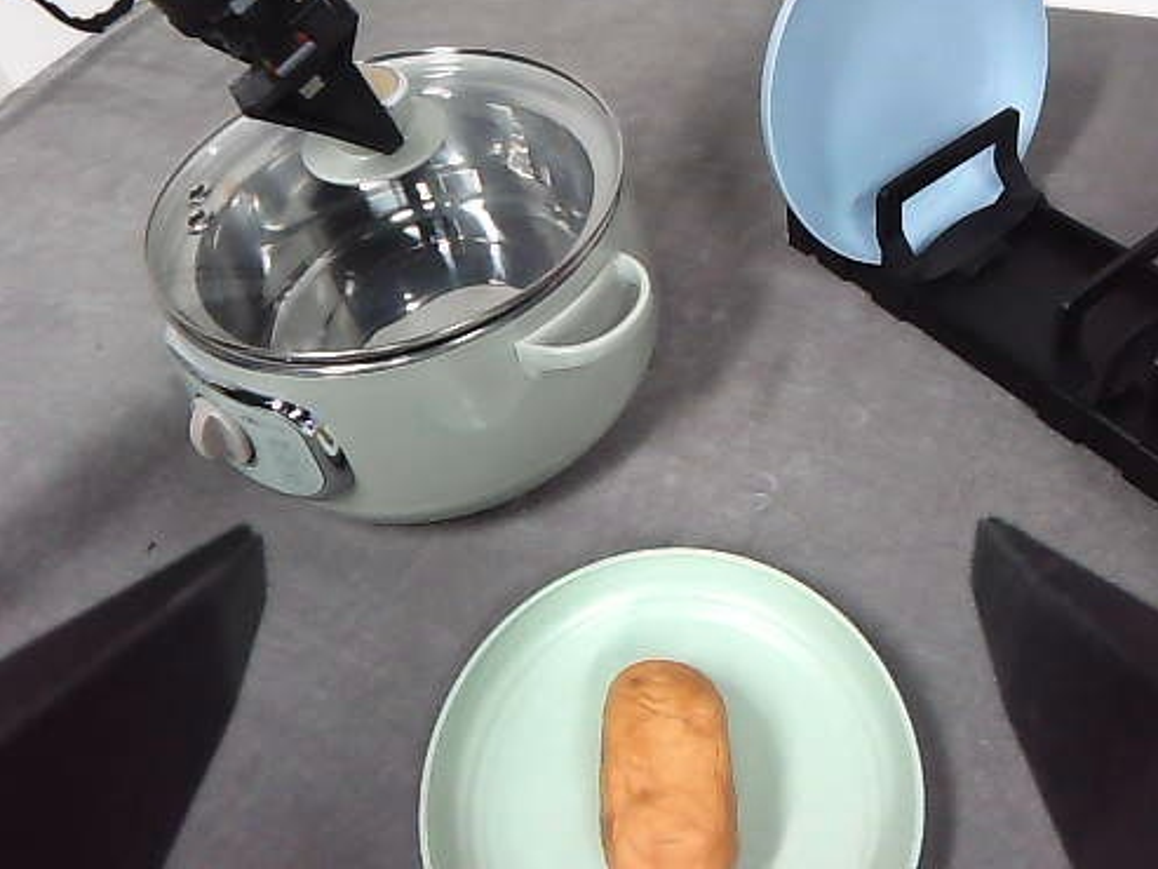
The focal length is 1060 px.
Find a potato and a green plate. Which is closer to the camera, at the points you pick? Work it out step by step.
Potato: at (663, 764), depth ≈ 40.2 cm
Green plate: at (835, 684), depth ≈ 45.7 cm
Comparison: 40.2 < 45.7
Closer: potato
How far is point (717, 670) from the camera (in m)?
0.471
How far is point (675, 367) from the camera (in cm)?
61.1
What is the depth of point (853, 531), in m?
0.520
